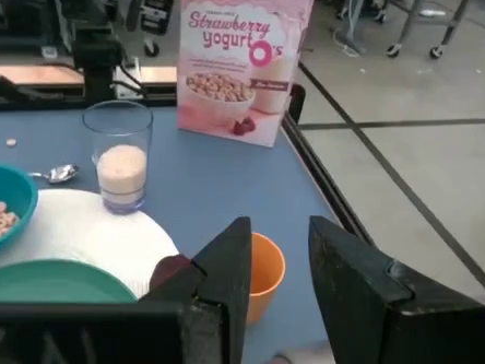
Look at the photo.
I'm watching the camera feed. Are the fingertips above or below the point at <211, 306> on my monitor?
above
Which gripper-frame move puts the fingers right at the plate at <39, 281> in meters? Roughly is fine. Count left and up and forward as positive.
[0.24, -0.20, 0.23]
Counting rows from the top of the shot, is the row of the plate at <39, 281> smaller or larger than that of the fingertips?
larger
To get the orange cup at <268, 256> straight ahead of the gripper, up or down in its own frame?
down
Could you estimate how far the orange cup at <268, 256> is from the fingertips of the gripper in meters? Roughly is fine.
0.28
